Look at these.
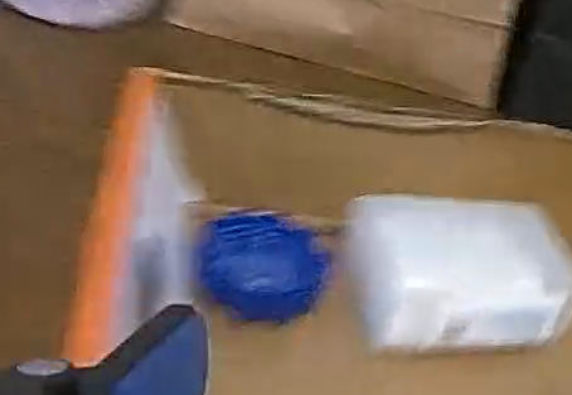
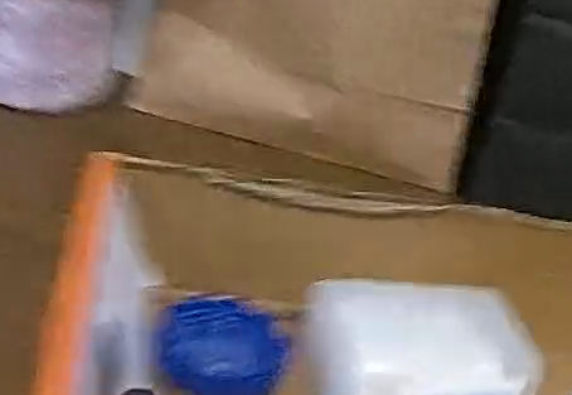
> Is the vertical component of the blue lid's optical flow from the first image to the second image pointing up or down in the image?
Down.
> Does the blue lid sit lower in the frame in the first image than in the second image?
No.
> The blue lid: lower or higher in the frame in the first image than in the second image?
Higher.
